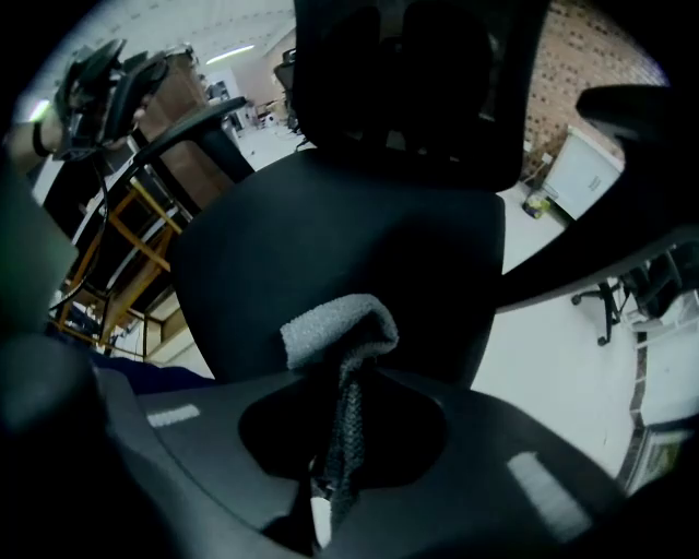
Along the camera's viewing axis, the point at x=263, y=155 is 2.02 m out.
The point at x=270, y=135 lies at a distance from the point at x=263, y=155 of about 1.20 m.
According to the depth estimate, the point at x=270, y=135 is 2.56 m from the camera.
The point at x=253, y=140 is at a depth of 2.60 m.
